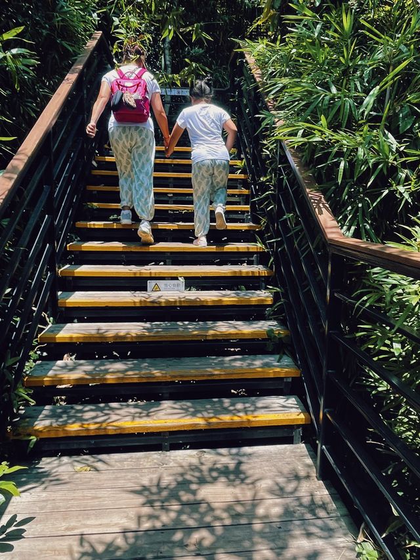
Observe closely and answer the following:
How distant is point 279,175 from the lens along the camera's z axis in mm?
2986

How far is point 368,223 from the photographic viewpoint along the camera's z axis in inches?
86.7

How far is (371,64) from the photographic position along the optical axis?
225cm

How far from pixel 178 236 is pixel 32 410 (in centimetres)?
193

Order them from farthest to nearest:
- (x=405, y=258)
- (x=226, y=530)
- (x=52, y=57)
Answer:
(x=52, y=57) > (x=226, y=530) > (x=405, y=258)

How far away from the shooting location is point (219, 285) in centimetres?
326

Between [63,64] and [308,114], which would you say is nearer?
[308,114]

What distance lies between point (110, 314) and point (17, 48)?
64.3 inches

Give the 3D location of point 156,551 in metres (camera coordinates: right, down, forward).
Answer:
(-0.19, 0.97, 1.61)

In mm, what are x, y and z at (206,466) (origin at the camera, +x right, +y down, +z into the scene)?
(-17, 863, 2072)

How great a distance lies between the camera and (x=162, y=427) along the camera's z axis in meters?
2.15

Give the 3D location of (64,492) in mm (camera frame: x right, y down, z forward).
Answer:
(-612, 892, 1882)

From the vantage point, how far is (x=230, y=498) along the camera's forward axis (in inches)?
73.4

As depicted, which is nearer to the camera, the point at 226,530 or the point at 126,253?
the point at 226,530

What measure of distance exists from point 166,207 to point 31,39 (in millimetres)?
1620

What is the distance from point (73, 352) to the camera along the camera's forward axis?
268cm

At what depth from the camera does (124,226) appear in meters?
3.58

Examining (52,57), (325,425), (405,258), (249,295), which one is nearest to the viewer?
(405,258)

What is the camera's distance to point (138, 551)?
160cm

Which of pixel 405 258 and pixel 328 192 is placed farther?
pixel 328 192

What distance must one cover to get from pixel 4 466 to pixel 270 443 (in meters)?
1.29

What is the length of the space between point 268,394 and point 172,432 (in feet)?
2.49

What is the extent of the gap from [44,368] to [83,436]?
1.56 ft
